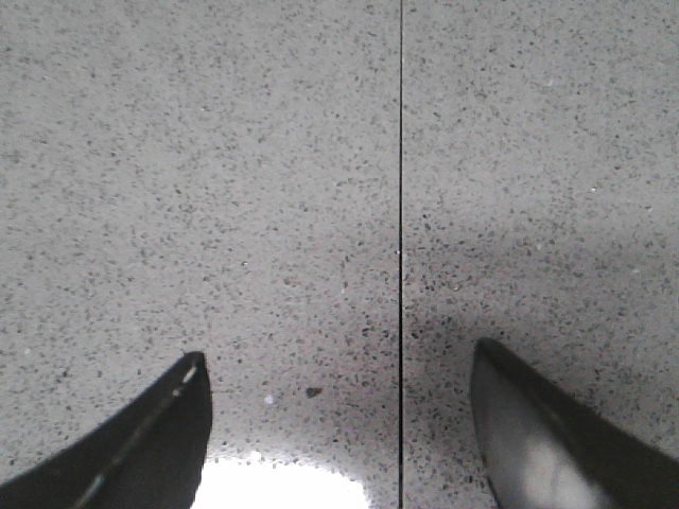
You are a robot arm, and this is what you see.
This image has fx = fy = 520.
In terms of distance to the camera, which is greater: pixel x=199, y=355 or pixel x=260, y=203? pixel x=260, y=203
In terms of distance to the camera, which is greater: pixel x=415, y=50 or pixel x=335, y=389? pixel x=415, y=50
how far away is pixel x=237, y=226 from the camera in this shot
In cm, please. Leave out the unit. 27.4
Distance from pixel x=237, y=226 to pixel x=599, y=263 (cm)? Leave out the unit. 18.1
